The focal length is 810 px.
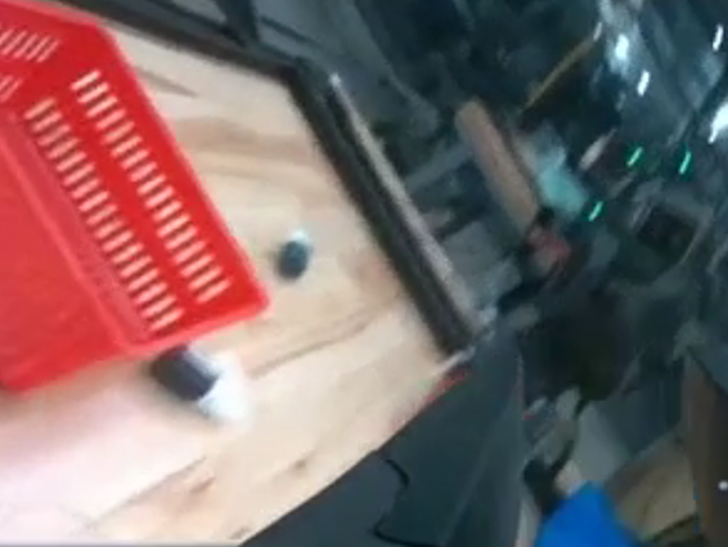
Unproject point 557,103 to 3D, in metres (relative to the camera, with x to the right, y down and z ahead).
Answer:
(1.095, -0.966, 4.420)

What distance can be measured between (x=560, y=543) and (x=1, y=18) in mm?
522

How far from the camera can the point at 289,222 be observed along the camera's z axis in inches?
24.55

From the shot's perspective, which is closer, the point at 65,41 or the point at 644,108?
the point at 65,41

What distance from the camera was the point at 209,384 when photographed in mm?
395

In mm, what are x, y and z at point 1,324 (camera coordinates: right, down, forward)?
(-121, 17, 309)

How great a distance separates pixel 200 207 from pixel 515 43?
4.452m

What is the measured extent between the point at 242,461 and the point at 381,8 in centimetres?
486.1

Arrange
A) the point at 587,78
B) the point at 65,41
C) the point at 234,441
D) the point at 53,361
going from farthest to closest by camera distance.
the point at 587,78
the point at 234,441
the point at 65,41
the point at 53,361

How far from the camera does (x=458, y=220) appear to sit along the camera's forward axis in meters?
3.127

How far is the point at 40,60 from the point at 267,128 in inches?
12.20

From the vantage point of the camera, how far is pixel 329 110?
841mm

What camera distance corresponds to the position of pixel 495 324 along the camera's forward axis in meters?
0.852

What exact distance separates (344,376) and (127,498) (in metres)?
0.235

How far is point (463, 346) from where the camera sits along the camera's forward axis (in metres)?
0.763

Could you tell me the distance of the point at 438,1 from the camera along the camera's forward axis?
4769mm

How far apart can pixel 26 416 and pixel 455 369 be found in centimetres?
47.8

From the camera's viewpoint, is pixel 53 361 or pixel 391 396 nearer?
pixel 53 361

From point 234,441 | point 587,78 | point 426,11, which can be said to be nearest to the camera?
point 234,441

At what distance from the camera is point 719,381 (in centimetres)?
8.6

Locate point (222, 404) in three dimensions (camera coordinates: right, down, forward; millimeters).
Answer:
(-63, 61, 403)

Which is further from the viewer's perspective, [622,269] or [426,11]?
[426,11]

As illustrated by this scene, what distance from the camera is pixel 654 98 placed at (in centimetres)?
414.9
